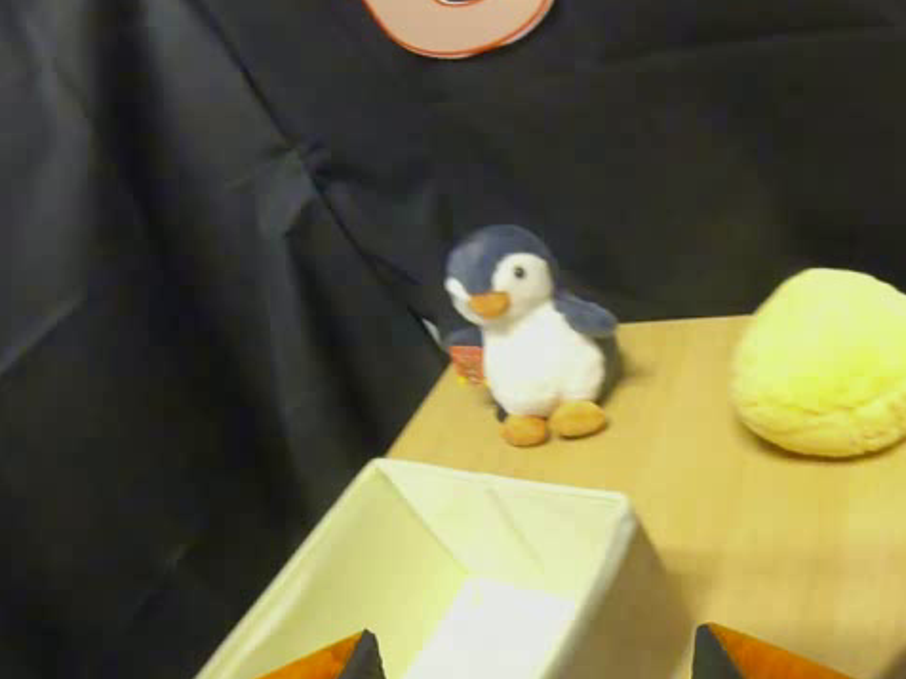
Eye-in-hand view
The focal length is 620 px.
Q: What's the actual width across the penguin plush at (x=552, y=358)?
A: 11.7 cm
Q: please estimate depth for the penguin plush at (x=552, y=358)
A: 55.2 cm
Q: Estimate, in the real 3D scene, the distance from the box at (x=492, y=567) to the yellow bun-shaped cushion at (x=840, y=354).
A: 29.7 cm
